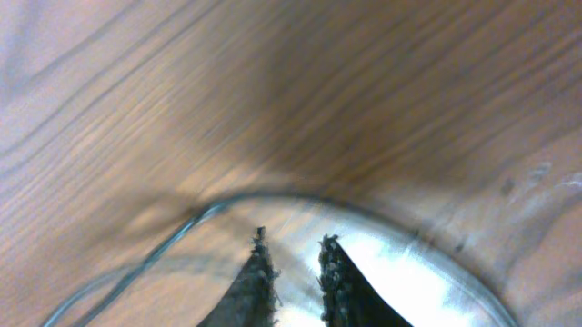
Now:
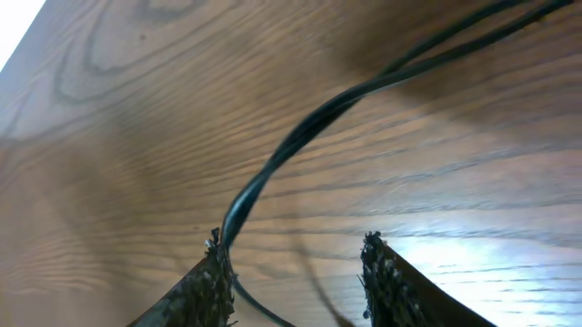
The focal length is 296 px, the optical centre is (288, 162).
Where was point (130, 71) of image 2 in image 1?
out of view
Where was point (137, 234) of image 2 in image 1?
out of view
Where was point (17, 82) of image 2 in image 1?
out of view
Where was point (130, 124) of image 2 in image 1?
out of view
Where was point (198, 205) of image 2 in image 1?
out of view
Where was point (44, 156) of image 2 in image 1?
out of view
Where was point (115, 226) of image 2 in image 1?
out of view
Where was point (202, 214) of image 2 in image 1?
out of view
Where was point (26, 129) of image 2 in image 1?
out of view
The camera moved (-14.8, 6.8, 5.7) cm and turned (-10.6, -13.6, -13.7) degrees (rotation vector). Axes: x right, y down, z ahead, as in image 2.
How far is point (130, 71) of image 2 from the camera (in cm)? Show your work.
Match in image 1: out of view, so can't triangulate
Depth by eye ~ 27.7 cm
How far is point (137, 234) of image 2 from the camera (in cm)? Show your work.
Match in image 1: out of view, so can't triangulate
Depth by eye ~ 31.6 cm
